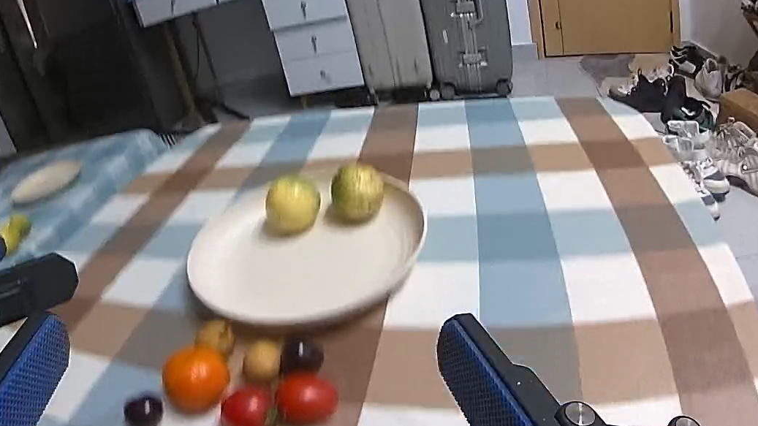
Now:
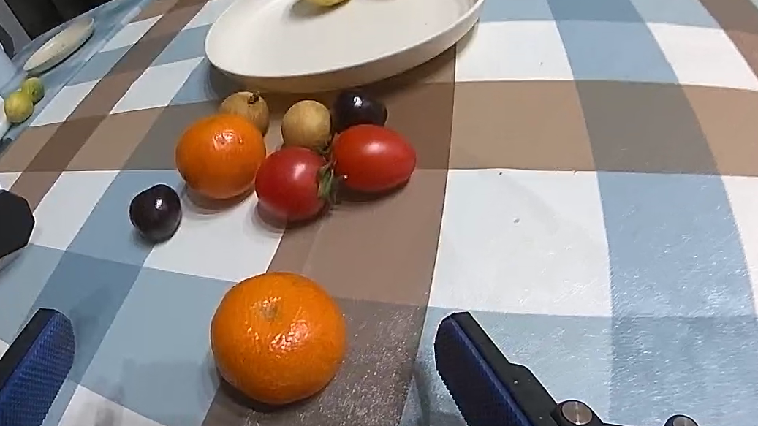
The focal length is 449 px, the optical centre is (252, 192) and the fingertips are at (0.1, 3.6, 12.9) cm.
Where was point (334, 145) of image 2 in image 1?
[280, 387]
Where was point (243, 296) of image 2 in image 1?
out of view
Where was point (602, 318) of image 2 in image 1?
out of view
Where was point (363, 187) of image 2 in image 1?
[298, 418]
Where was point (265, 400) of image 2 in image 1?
out of view
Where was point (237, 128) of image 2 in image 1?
[210, 362]
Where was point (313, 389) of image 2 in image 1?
out of view
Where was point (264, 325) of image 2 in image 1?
out of view
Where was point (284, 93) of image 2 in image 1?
[248, 324]
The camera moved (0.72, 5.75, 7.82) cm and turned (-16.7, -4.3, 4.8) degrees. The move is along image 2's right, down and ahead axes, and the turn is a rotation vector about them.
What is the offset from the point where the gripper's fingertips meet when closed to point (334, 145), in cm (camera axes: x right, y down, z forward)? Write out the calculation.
In image 1: (280, 387)
Lens distortion: too large to triangulate
Depth by eye ≈ 18.6 cm
Right of the camera = (x - centre x) × depth / focal length = (334 - 252) × 18.6 / 449 = 3.4 cm
Down from the camera = (y - centre y) × depth / focal length = (145 - 192) × 18.6 / 449 = -1.9 cm
Offset = (right, down, depth) - fingertips = (3.4, -1.9, 18.6) - (0.1, 3.6, 12.9) = (3.3, -5.5, 5.7) cm
Between the fingers? no
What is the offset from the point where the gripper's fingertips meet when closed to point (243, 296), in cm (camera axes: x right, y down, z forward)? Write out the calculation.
In image 1: out of view, so can't triangulate
Depth by eye ≈ 13.9 cm
Right of the camera = (x - centre x) × depth / focal length = (243 - 252) × 13.9 / 449 = -0.3 cm
Down from the camera = (y - centre y) × depth / focal length = (296 - 192) × 13.9 / 449 = 3.2 cm
Offset = (right, down, depth) - fingertips = (-0.3, 3.2, 13.9) - (0.1, 3.6, 12.9) = (-0.4, -0.4, 1.0) cm
Between the fingers? maybe
